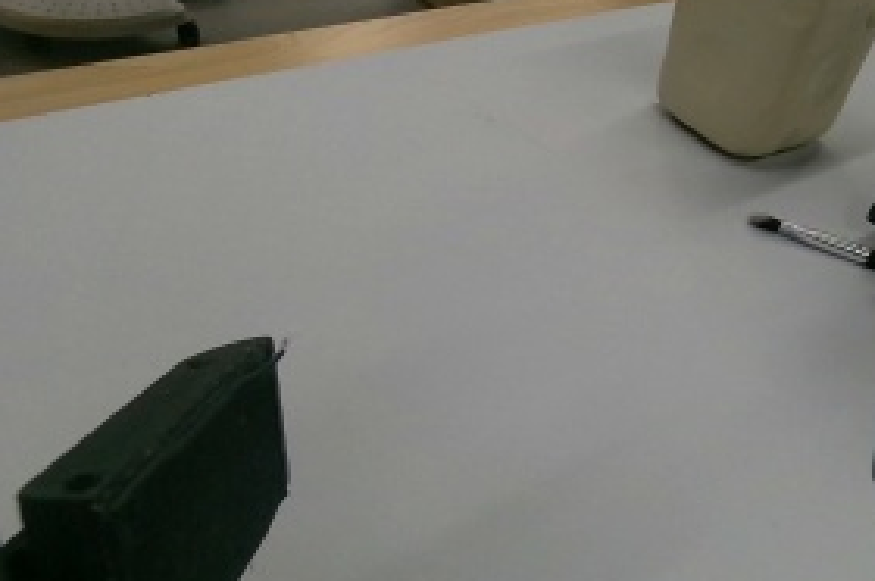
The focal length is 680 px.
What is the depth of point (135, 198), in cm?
29.4
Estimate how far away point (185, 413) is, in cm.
7.1
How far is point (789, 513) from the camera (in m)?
0.209
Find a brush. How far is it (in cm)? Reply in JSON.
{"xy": [823, 242], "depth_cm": 30.9}
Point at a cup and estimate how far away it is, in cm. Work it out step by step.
Location: (770, 48)
Opposite edges: (667, 56), (867, 56)
Apparent size = 867 - 667 = 200 px
Actual size ≈ 9.7 cm
Distance = focal length * actual size / apparent size = 680 * 9.7 / 200 = 33.0 cm
